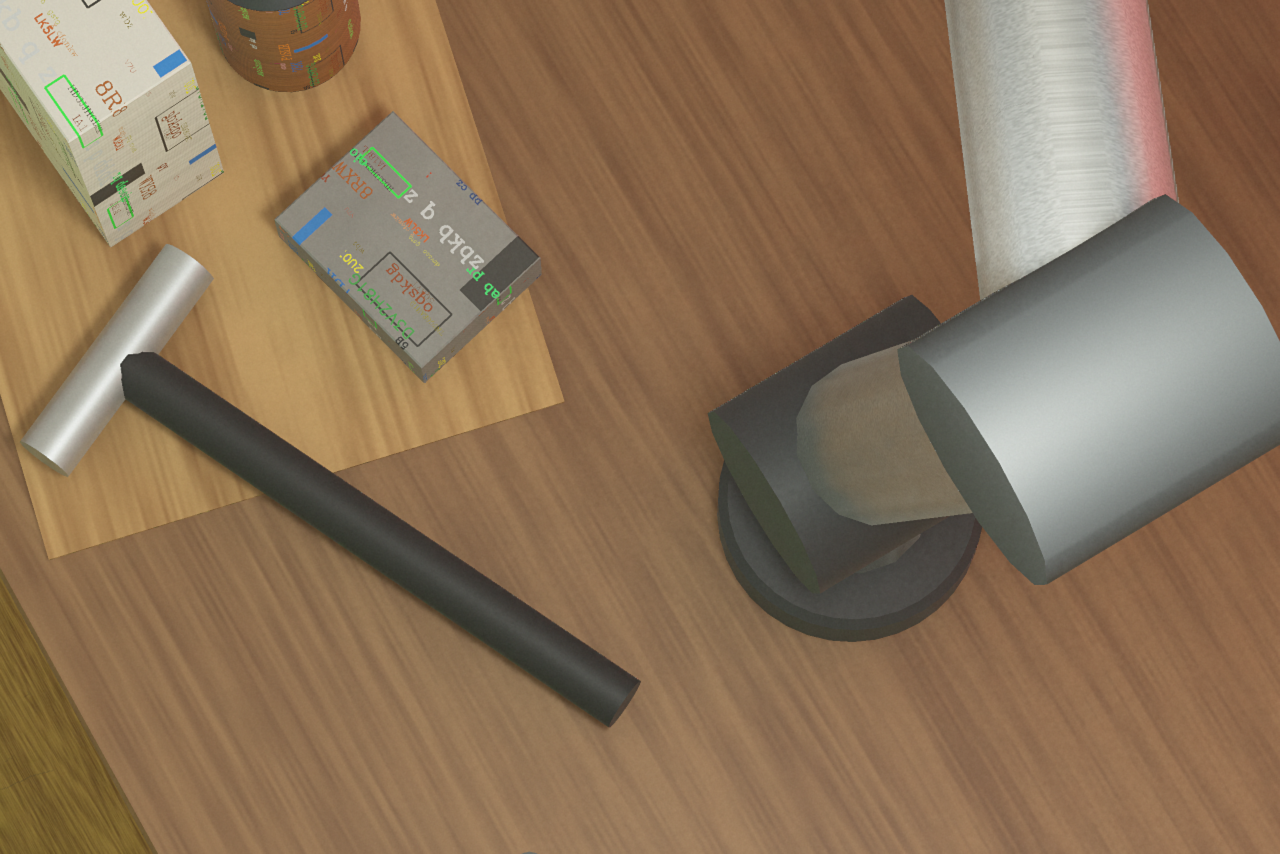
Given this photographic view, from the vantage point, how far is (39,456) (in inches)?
81.74

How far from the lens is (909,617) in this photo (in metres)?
2.041

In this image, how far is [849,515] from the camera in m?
1.897

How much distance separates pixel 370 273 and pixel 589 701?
21.5 cm

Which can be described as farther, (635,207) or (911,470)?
(635,207)

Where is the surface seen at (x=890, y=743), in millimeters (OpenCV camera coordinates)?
(110, 139, 2059)

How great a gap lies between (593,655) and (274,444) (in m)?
0.170

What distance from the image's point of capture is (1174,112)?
2.128 metres

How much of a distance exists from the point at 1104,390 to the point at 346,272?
0.687 meters

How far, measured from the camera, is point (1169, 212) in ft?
4.855

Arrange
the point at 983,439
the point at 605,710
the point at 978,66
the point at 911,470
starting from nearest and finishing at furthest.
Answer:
1. the point at 983,439
2. the point at 978,66
3. the point at 911,470
4. the point at 605,710

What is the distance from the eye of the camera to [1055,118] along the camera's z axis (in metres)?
1.523

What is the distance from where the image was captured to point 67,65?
1.963 metres

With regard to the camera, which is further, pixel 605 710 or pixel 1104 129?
pixel 605 710

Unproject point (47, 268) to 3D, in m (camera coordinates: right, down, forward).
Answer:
(-0.267, -0.071, 2.109)

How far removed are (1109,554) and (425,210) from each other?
34.0 centimetres

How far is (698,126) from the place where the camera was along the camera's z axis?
212.6cm
